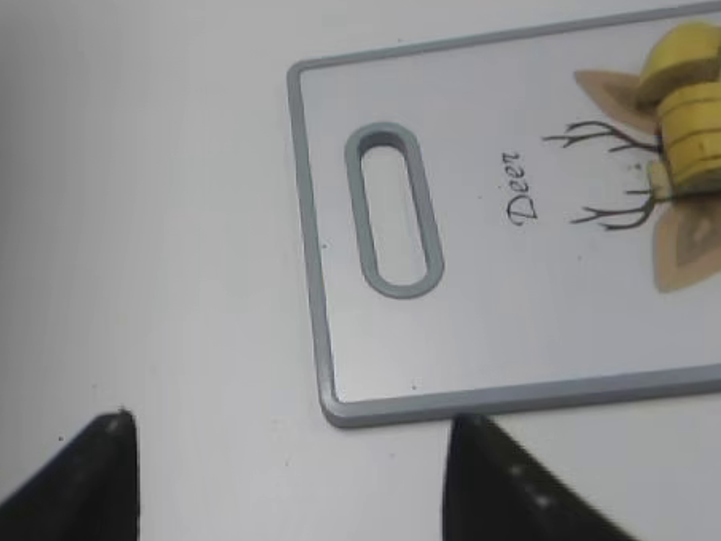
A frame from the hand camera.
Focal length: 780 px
Query: Please tell me how far I should go up or down in the gripper's own frame to center on the banana at (689, 56). Use centimeters. Digits only. Count down as positive.
Result: -3.3
Query: From where this photo was taken, how far away is the banana at (689, 56) (centimeters)? Digits only.
Result: 39.2
Query: Looking at the gripper, is the banana at (689, 56) off to its left or its right?
Result: right
Query: Relative to my gripper, is the board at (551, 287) on the left or the right?
Result: right
